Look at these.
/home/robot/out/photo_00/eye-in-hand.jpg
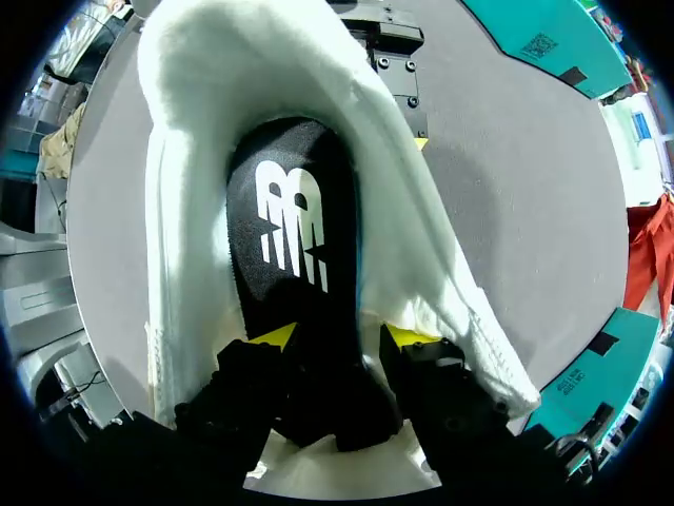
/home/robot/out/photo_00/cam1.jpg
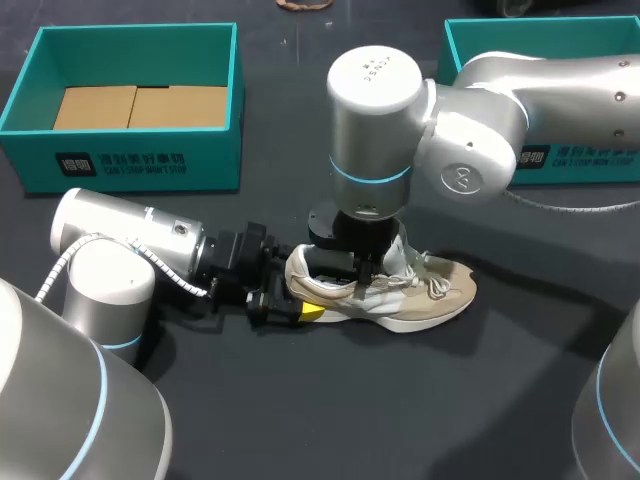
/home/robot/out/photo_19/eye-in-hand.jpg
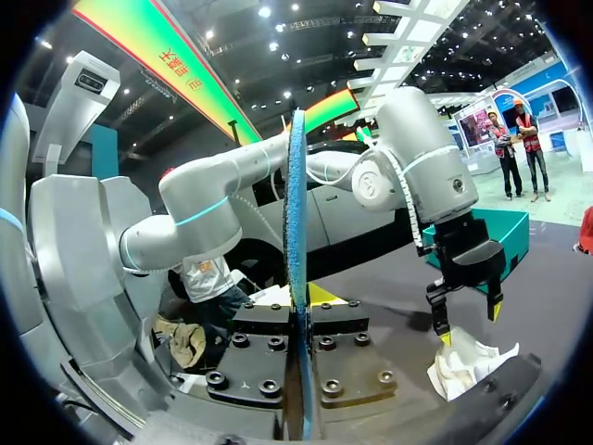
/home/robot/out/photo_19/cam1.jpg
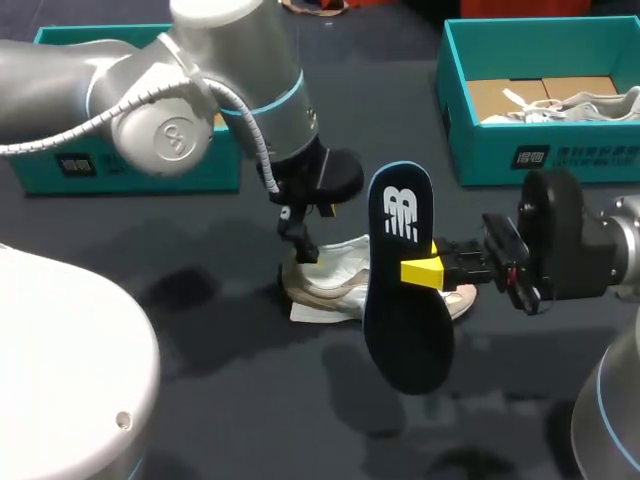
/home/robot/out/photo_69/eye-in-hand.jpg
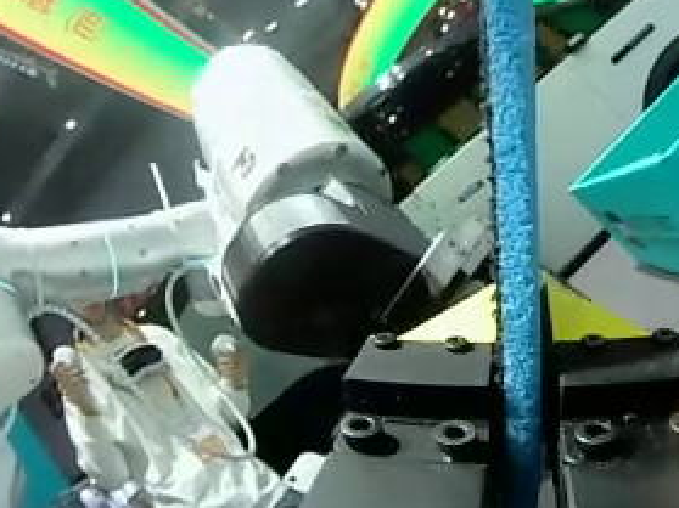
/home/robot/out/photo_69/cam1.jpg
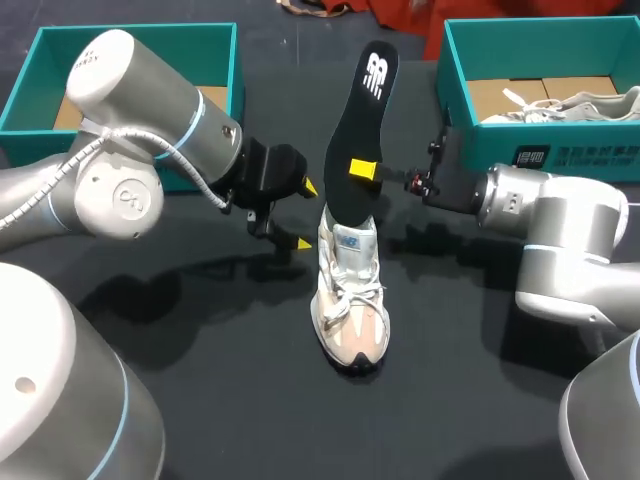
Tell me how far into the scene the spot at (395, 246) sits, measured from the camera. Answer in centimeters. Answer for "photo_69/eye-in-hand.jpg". approx. 21.7 cm
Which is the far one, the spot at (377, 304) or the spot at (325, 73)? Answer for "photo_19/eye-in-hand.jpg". the spot at (325, 73)
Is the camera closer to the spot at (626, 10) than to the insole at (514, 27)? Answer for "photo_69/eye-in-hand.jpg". nope
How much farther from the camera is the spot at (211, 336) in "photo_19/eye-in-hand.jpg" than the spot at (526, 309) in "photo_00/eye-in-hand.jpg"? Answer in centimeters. 121.1 cm
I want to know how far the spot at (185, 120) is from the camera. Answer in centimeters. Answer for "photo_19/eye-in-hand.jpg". approx. 517.1 cm
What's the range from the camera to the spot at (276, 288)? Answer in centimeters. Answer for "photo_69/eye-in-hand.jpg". approx. 19.7 cm
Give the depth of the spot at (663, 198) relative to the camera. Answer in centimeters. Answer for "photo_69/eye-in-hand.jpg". approx. 31.0 cm
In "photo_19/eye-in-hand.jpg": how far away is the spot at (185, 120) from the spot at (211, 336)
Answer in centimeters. approx. 641.7 cm
